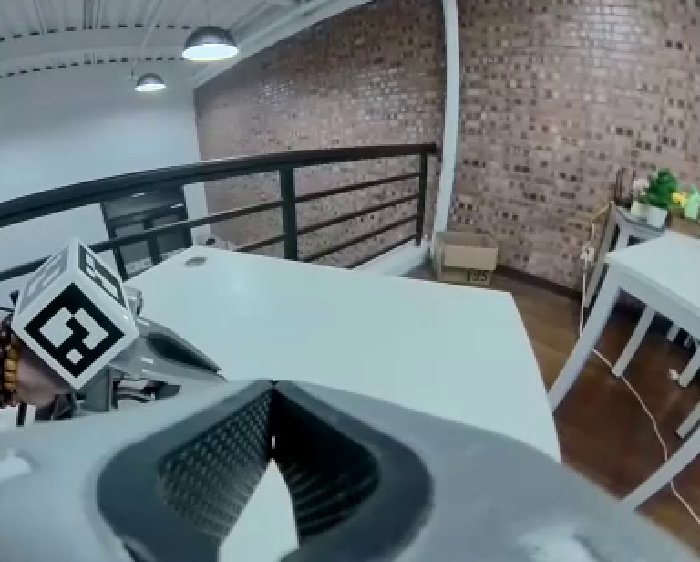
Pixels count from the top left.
**the spot at x=183, y=210 vs the spot at x=330, y=241, which is further away**
The spot at x=183, y=210

**Work out how far the spot at x=183, y=210 is from the spot at x=330, y=241. A rough figure will do.**
3.6 meters

**What is the distance between the spot at x=248, y=124 and the spot at x=228, y=345, measured point to point? A rough figure will do.**
4.1 meters

**For my depth test, please say which of the spot at x=24, y=270 and the spot at x=248, y=124 is the farther object.**
The spot at x=248, y=124

